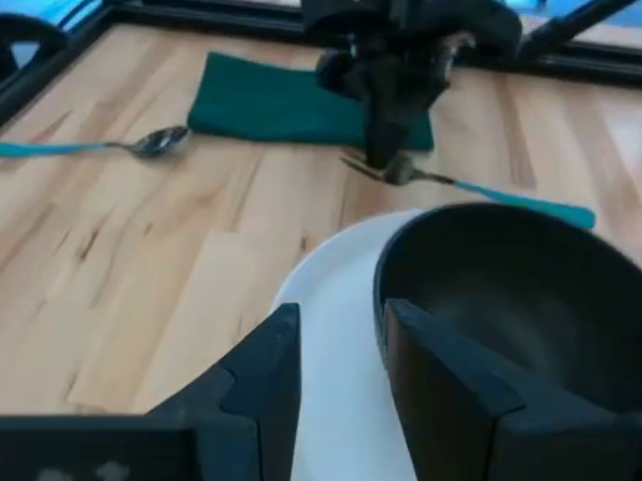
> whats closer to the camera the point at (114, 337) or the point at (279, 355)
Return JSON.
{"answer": "point at (279, 355)"}
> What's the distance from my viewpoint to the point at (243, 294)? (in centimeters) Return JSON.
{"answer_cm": 32.2}
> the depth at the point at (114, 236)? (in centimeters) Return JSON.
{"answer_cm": 34.7}
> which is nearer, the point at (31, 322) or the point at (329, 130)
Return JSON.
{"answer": "point at (31, 322)"}
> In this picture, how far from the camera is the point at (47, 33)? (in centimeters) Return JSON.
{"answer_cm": 48.8}
